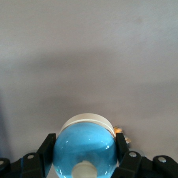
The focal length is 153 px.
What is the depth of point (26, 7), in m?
0.24
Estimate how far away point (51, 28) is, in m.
0.25
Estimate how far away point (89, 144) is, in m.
0.12
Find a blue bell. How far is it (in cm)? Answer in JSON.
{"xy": [85, 150], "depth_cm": 11.9}
